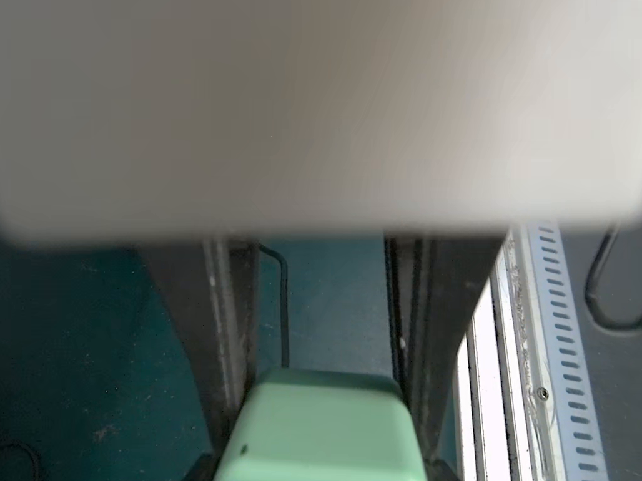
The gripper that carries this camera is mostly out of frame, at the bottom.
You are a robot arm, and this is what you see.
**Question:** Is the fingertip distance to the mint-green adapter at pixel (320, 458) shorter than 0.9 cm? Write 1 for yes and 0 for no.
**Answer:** 0

